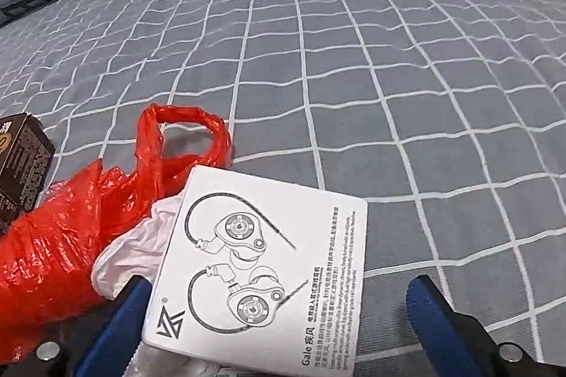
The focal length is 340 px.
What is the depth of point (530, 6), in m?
0.295
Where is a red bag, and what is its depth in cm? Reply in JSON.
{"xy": [32, 280], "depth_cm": 11.4}
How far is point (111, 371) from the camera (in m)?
0.076
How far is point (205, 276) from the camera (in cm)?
10.9
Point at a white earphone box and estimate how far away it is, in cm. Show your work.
Pixel: (258, 285)
Opposite edges: (164, 255), (361, 295)
Size in the image = √((361 - 164)² + (295 - 255)²) = 201 px
Physical size ≈ 6.8 cm
Depth = focal length · physical size / size in the image = 340 · 6.8 / 201 = 11.5 cm
